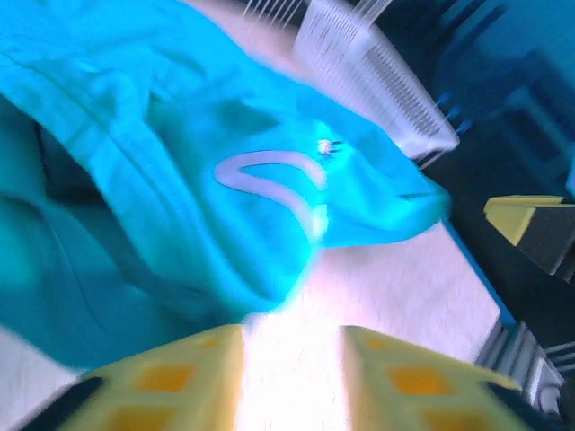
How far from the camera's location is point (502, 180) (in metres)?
0.67

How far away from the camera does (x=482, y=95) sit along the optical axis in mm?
674

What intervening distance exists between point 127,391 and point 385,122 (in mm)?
550

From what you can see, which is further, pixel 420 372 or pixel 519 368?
pixel 519 368

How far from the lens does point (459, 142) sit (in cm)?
71.0

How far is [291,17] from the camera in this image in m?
0.72

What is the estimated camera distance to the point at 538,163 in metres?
0.63

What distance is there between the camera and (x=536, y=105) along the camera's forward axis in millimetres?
619

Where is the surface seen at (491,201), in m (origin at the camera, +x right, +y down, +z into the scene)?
(0.198, -0.013, 0.337)

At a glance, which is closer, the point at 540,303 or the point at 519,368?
the point at 519,368

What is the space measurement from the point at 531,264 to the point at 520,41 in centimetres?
40.9

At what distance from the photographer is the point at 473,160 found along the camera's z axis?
697mm

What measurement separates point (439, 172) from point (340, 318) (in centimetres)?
50.3

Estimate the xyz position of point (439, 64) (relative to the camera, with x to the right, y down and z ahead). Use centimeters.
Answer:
(31.5, -31.2, 71.7)

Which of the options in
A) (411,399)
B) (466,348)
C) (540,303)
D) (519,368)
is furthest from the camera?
(540,303)

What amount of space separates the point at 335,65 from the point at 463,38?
0.29 metres

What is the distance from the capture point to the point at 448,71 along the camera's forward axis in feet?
2.33
